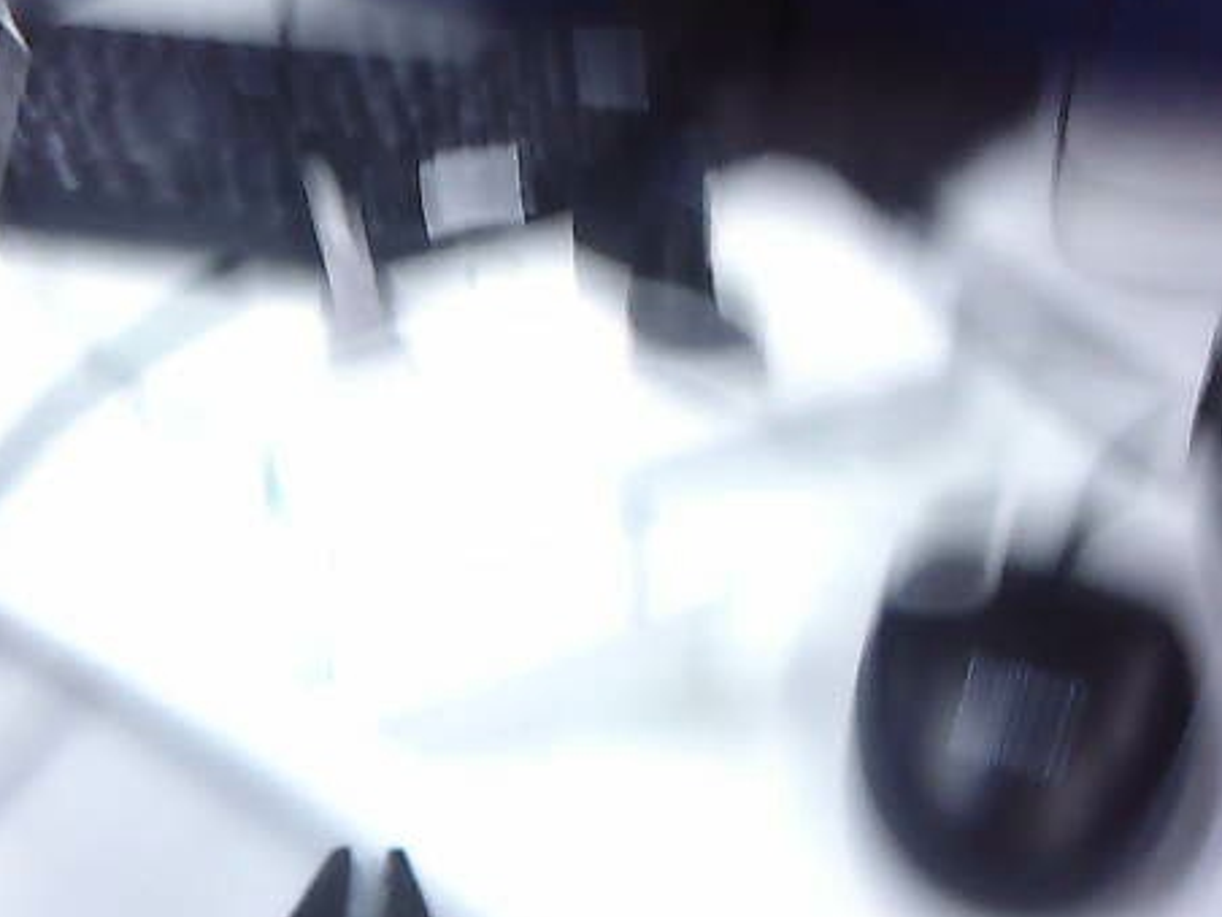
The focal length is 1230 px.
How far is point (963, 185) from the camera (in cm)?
45.3
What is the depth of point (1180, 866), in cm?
23.0
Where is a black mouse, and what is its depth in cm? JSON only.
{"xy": [1025, 715], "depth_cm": 22.2}
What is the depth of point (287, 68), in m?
0.501
